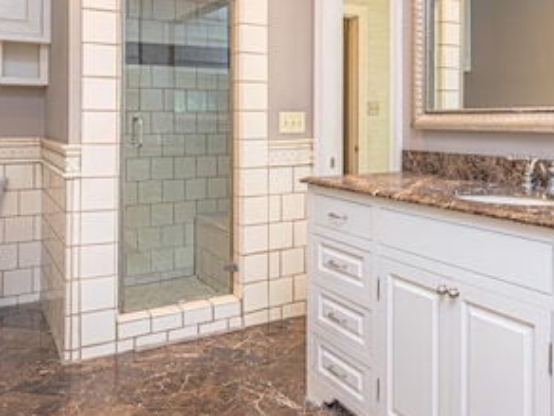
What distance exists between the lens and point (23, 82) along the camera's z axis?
300 centimetres

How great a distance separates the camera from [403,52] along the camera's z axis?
2434mm

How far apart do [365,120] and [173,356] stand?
2344 mm

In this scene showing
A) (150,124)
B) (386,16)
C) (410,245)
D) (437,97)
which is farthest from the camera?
(386,16)

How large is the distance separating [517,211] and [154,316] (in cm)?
194

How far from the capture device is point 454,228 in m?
1.57

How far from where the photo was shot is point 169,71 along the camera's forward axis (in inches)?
112

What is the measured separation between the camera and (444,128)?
7.36 feet

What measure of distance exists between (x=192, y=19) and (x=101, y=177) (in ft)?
3.14

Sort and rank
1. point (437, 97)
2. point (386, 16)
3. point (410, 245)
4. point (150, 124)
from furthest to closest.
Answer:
1. point (386, 16)
2. point (150, 124)
3. point (437, 97)
4. point (410, 245)

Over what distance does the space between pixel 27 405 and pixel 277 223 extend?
1.44 meters

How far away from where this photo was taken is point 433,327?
5.48ft

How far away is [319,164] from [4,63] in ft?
6.21

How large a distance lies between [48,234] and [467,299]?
2.34 m

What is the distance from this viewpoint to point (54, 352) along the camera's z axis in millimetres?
2712

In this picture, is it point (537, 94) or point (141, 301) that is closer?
point (537, 94)

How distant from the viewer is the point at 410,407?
1.80m

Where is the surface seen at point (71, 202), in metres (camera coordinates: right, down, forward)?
(-0.94, -0.04, 2.54)

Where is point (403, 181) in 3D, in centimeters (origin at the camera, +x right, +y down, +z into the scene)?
(48, -11, 210)

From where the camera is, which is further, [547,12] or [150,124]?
[150,124]

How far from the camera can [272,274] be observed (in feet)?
10.1

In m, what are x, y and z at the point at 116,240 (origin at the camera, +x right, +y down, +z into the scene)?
(-0.76, 0.14, 2.67)
